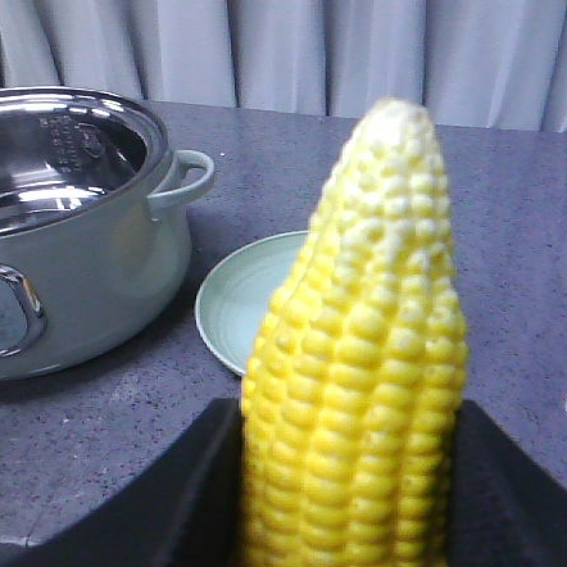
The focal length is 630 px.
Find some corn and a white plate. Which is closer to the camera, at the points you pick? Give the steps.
Corn: pixel (355, 377), depth ≈ 10.0 cm
White plate: pixel (236, 291), depth ≈ 53.8 cm
Compare the depths: 10.0 < 53.8
Closer to the camera: corn
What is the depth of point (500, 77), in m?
0.821
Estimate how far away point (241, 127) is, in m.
0.826
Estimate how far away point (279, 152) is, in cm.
77.4
